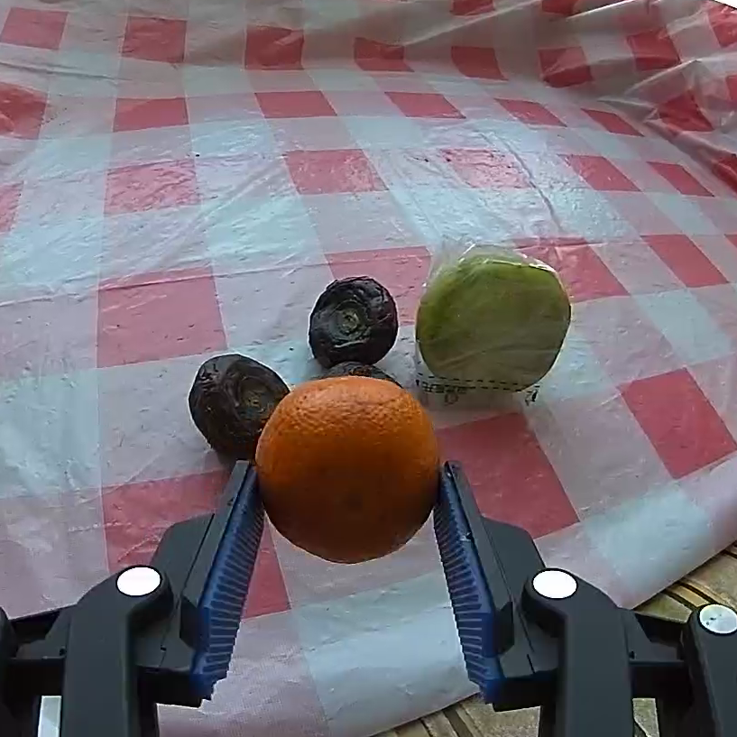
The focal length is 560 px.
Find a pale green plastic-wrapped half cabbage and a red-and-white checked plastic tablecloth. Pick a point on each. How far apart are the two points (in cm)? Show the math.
Pale green plastic-wrapped half cabbage: at (493, 319), depth ≈ 20.7 cm
Red-and-white checked plastic tablecloth: at (170, 178), depth ≈ 31.6 cm
Difference in the image plane ≈ 18.8 cm
Depth difference = 31.6 − 20.7 = 10.9 cm
Total distance = √(difference in the image plane² + depth difference²) = √(18.8² + 10.9²) = 21.7 cm
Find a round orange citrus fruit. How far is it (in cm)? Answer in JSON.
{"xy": [348, 468], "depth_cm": 10.7}
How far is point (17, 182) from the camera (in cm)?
29.8
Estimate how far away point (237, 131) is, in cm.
36.5
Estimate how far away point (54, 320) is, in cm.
22.8
